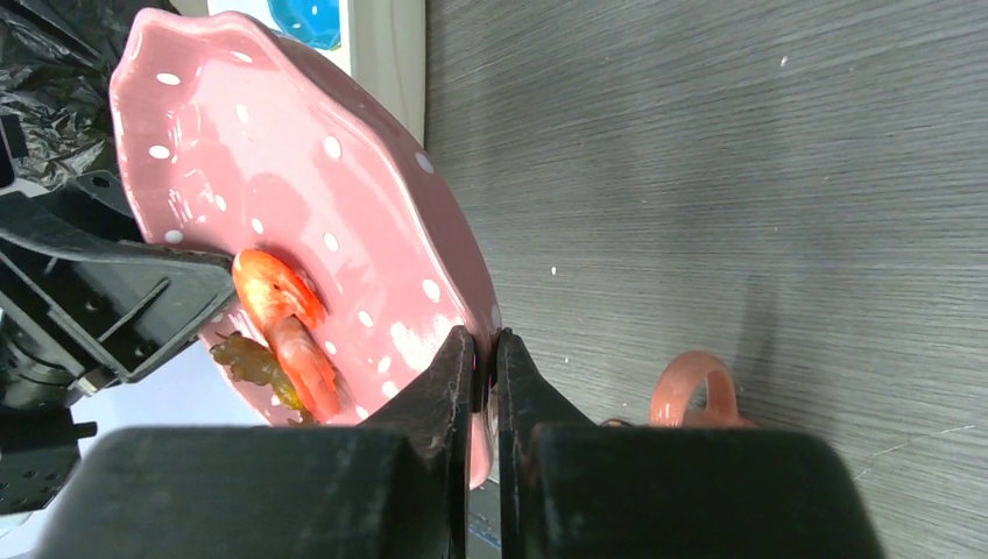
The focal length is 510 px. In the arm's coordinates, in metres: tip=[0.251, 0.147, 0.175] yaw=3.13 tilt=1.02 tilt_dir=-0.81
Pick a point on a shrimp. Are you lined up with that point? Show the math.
Shrimp: at (286, 320)
Spot straight below the gripper: (728, 268)
Gap right in the picture ≈ -0.086 m
Gap up in the picture ≈ -0.009 m
Picture right, in the arm's axes = (cos(yaw), sin(yaw)) = (cos(3.13), sin(3.13)) = (-1.000, 0.012)
Picture up, in the arm's axes = (-sin(yaw), cos(yaw)) = (-0.012, -1.000)
Move = gap right × picture right + gap up × picture up = -0.086 × (-1.000, 0.012) + (-0.009) × (-0.012, -1.000) = (0.086, 0.008) m
New position = tip + move = (0.251, 0.147) + (0.086, 0.008) = (0.337, 0.155) m
Distance to move = √(0.086² + 0.008²) = 0.086 m
Lined up (within 0.02 m)? 0.086 ≥ 0.02, so no
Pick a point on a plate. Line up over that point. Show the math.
Plate: at (268, 175)
Spot straight below the gripper: (728, 268)
Gap right in the picture ≈ -0.076 m
Gap up in the picture ≈ 0.046 m
Picture right, in the arm's axes = (cos(yaw), sin(yaw)) = (cos(3.13), sin(3.13)) = (-1.000, 0.012)
Picture up, in the arm's axes = (-sin(yaw), cos(yaw)) = (-0.012, -1.000)
Move = gap right × picture right + gap up × picture up = -0.076 × (-1.000, 0.012) + 0.046 × (-0.012, -1.000) = (0.075, -0.047) m
New position = tip + move = (0.251, 0.147) + (0.075, -0.047) = (0.326, 0.100) m
Distance to move = √(0.075² + (-0.047)²) = 0.089 m
Already lined up (within 0.02 m)? 0.089 ≥ 0.02, so no
